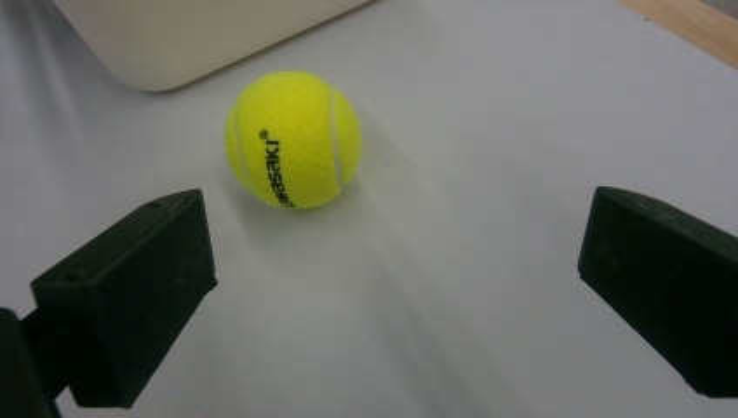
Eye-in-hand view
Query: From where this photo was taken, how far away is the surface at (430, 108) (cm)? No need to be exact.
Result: 25 cm.
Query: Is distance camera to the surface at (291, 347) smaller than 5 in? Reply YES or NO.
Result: NO.
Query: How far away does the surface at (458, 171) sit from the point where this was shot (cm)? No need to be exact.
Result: 22 cm.
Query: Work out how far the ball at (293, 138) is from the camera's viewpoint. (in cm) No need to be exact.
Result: 16 cm.
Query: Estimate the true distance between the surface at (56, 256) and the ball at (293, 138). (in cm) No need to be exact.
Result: 15 cm.
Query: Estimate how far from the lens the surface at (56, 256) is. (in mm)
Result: 197 mm.
